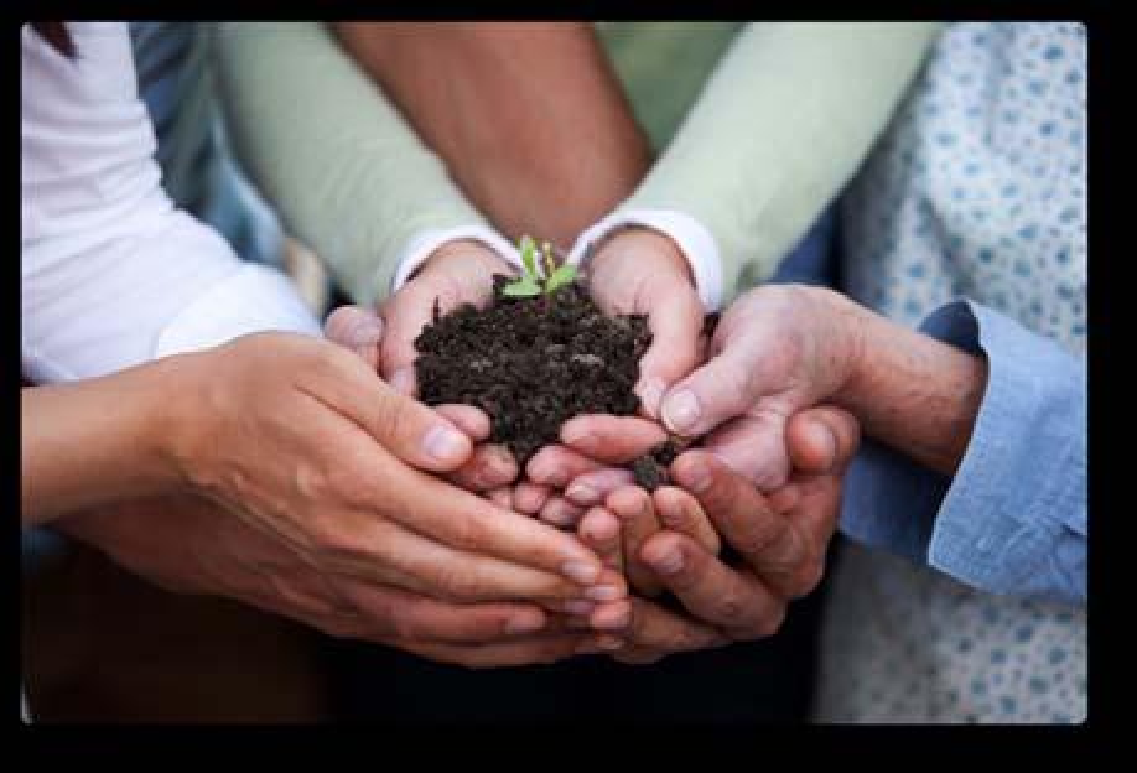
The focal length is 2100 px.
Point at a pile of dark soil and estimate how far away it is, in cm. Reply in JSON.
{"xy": [536, 365], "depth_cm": 114.9}
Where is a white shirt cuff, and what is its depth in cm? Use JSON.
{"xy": [239, 313], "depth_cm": 124.9}
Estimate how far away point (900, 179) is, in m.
1.364
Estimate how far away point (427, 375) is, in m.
1.159
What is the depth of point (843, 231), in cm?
144.1
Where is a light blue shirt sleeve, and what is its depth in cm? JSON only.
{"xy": [994, 474], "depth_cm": 123.3}
